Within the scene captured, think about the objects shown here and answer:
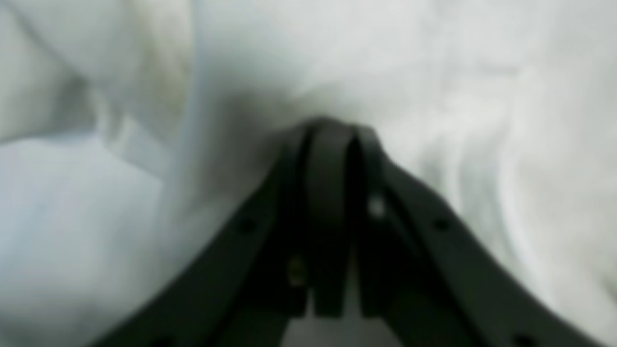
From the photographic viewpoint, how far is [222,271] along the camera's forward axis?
7.4 cm

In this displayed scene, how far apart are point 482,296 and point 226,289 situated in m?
0.038

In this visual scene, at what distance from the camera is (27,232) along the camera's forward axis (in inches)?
6.44

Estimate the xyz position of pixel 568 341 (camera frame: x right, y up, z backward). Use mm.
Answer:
(34, -22, -56)

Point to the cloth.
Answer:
[558, 92]

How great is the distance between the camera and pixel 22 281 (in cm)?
16.6

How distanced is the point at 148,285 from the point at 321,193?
0.098 metres

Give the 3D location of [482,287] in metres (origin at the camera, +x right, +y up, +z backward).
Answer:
(0.027, -0.018, -0.067)

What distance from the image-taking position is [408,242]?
0.269 ft

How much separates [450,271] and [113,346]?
4.9 cm

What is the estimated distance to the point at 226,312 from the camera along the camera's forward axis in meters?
0.065

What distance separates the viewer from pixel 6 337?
0.555ft

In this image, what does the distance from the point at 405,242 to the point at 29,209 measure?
0.456 feet

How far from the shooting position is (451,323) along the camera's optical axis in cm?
6.6

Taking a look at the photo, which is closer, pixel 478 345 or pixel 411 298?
pixel 478 345

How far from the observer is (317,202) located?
89mm

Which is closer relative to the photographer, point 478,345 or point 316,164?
point 478,345
